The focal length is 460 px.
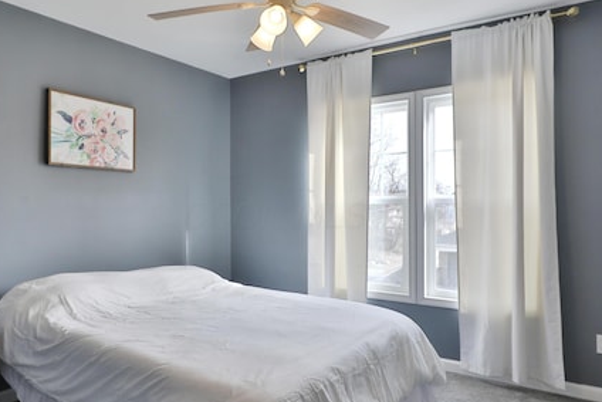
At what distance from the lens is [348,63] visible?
12.7ft

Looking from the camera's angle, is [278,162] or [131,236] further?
[278,162]

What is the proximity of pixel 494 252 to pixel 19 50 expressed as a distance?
3455mm

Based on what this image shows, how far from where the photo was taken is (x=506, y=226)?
3.20 metres

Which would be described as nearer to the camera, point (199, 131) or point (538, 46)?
point (538, 46)

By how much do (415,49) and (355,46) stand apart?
48 cm

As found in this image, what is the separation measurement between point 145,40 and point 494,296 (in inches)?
125

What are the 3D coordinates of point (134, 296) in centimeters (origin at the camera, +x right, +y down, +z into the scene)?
(-107, 61, 287)

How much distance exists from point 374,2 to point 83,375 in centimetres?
271

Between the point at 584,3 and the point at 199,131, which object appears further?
the point at 199,131

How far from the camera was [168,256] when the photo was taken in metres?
3.95

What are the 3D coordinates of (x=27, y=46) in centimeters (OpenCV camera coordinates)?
(-182, -103, 300)

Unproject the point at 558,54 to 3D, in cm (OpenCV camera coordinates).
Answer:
(168, -96, 316)

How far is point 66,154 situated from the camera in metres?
3.17

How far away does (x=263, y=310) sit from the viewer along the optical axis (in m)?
2.69

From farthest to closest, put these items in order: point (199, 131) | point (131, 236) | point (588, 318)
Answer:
point (199, 131) > point (131, 236) > point (588, 318)

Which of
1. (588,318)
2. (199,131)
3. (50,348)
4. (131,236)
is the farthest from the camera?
(199,131)

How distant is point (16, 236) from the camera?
2.91 metres

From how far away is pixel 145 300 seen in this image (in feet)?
9.50

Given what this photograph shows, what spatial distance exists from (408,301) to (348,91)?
177 cm

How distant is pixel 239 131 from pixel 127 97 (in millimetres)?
1241

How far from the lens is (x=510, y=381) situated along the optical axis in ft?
10.7

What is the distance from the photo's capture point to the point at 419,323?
3.64 m
